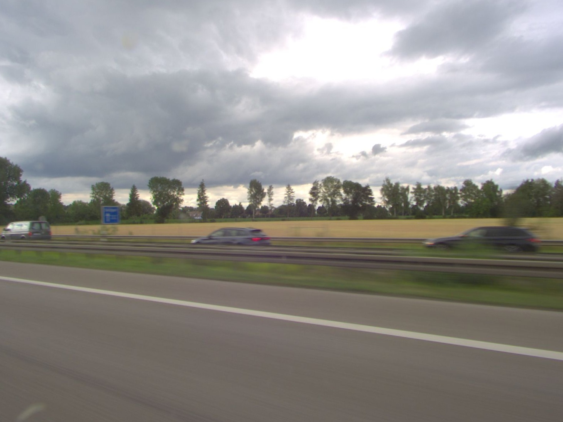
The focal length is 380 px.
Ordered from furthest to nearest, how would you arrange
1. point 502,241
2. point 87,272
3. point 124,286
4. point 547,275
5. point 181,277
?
point 502,241, point 87,272, point 181,277, point 124,286, point 547,275

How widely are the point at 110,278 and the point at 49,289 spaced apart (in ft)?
6.13

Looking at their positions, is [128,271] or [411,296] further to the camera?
[128,271]

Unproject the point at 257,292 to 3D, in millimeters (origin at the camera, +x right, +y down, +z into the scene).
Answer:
(-550, 1779, 8499)

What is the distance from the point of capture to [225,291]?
876 centimetres

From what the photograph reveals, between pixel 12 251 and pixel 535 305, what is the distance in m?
24.7

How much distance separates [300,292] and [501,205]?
20398 millimetres

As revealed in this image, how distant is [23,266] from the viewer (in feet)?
46.4

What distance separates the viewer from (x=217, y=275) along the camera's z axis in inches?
429

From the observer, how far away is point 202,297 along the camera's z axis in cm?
795

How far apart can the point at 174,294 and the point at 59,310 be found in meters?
2.30

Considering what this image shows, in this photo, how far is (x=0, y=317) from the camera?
6135 millimetres

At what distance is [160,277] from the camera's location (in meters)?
11.2

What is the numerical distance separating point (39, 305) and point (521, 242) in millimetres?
18493

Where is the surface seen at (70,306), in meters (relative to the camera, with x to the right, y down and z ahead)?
(-4.08, 1.77, 7.18)

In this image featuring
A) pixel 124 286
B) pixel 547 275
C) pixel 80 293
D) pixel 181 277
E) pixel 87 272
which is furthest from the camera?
pixel 87 272

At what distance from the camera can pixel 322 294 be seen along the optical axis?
8.32 m

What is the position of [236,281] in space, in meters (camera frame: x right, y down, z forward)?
(-1.24, 1.85, 10.24)

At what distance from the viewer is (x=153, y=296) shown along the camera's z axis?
8.02 m

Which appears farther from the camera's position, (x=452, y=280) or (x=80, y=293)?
(x=452, y=280)

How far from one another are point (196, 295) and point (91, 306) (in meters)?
2.08

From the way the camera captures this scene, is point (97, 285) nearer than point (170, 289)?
No

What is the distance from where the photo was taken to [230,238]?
62.8 ft
